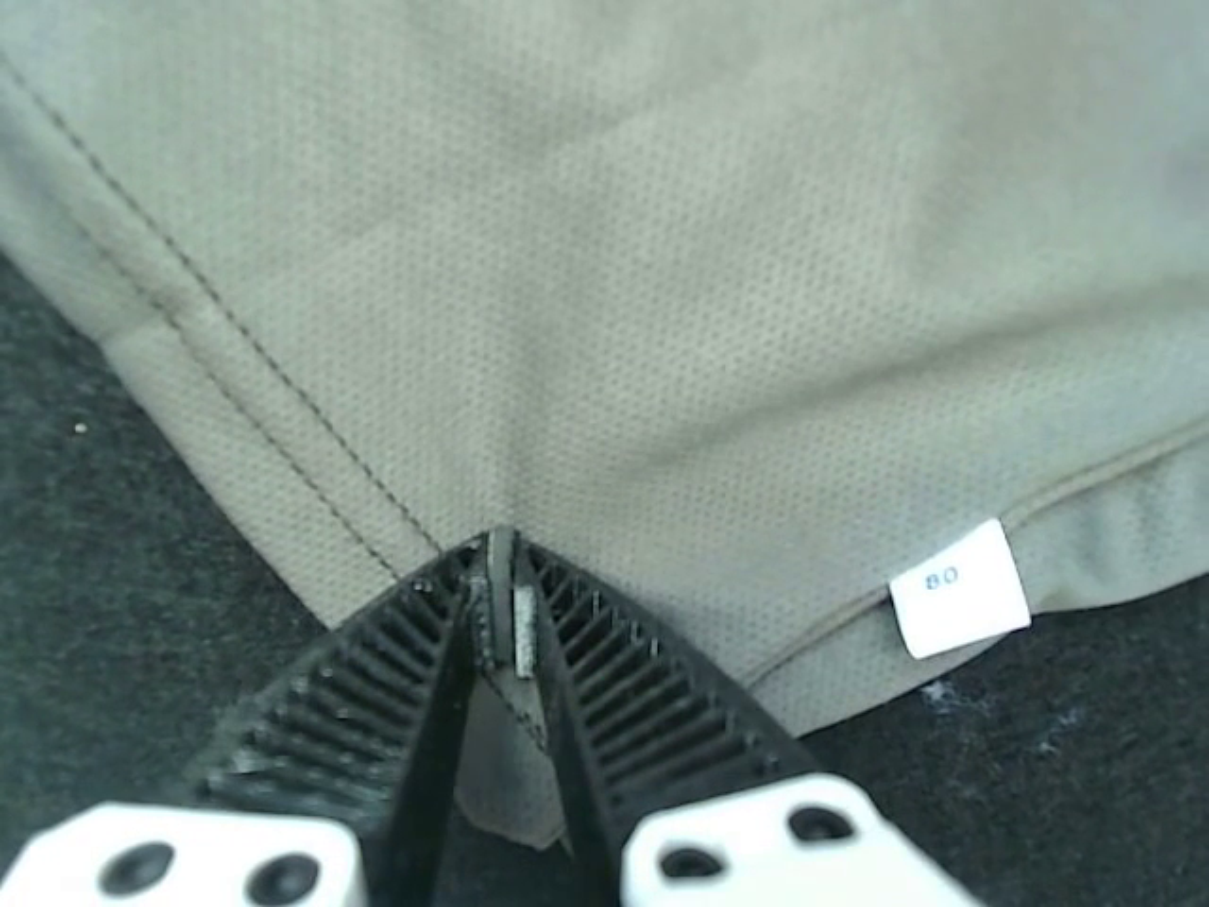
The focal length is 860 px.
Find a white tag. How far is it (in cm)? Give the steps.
Position in the image: (958, 599)
Opposite edges: (895, 608), (1016, 571)
Apparent size = sqrt((1016 - 895)^2 + (608 - 571)^2) = 127 px
Actual size: about 2.2 cm
Distance = focal length * actual size / apparent size = 860 * 2.2 / 127 = 14.9 cm
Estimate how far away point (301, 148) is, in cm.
13.6
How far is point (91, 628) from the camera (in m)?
0.153
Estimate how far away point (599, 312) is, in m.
0.141
